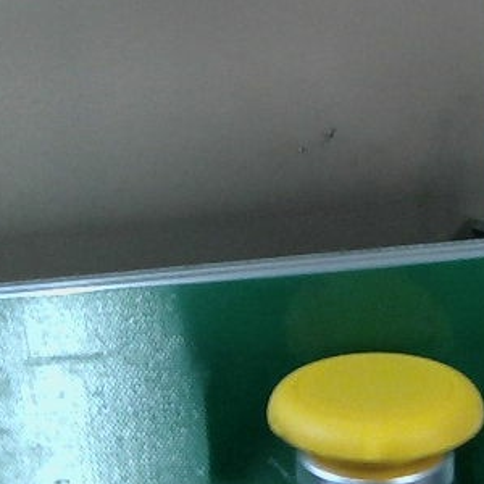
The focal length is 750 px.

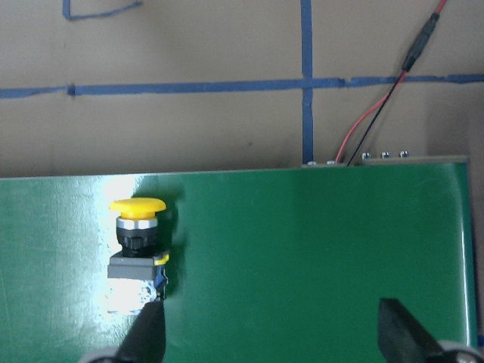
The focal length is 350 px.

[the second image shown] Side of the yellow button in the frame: left.
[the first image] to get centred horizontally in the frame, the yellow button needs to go left.
